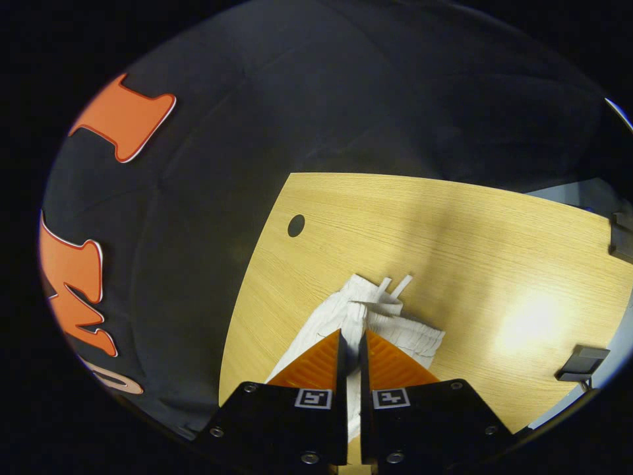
Input: Which would the camera see as farther away: the spot at 510,212 or the spot at 397,362?
A: the spot at 397,362
B: the spot at 510,212
Output: B
Input: whether the light wood-grain desk seen at 453,218 is farther from the viewer than the spot at 493,319
A: Yes
B: No
Output: A
Input: Does the spot at 316,245 appear deeper in the image than the spot at 471,271?
A: Yes
B: No
Output: A
Input: how far away is the spot at 432,307 from the light wood-grain desk seen at 453,218
A: 0.205 metres
B: 0.136 metres
Output: B
